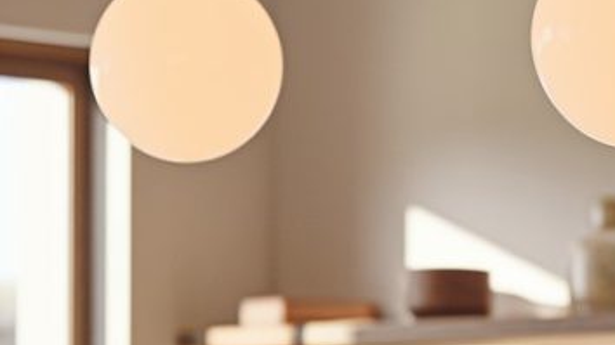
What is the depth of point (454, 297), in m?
5.28
